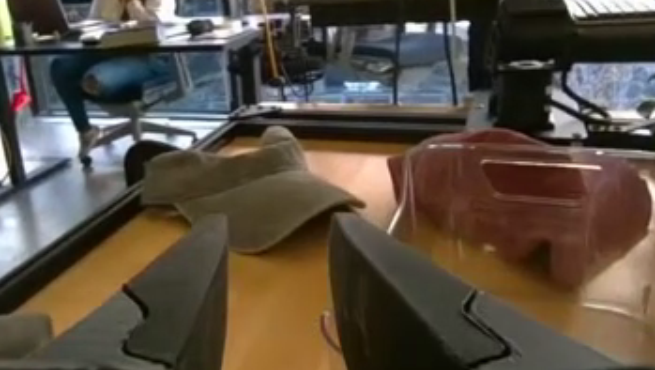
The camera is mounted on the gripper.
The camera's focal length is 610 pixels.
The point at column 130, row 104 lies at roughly 3055 mm from the camera.
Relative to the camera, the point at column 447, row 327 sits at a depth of 71 mm.
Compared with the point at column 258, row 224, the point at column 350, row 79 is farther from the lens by 2529 mm.
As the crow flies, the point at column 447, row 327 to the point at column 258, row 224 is 466 mm.
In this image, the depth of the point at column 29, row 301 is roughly 451 mm.
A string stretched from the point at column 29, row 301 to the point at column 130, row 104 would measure 2772 mm.
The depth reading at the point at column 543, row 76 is 715 mm.
